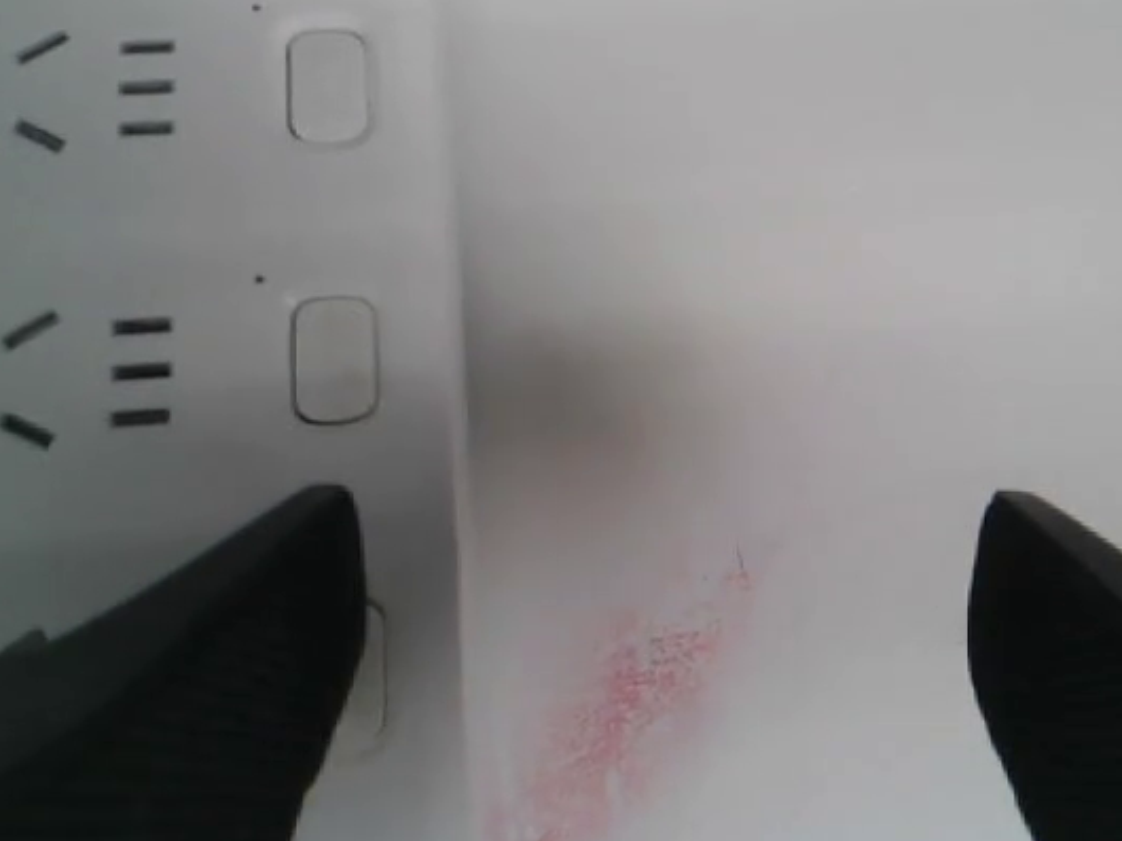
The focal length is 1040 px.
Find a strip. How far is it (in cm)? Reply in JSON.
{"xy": [39, 325], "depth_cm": 14.4}
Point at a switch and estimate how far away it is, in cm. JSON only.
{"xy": [335, 359], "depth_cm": 14.8}
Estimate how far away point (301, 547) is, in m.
0.099
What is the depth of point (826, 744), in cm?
17.1
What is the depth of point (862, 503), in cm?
18.0
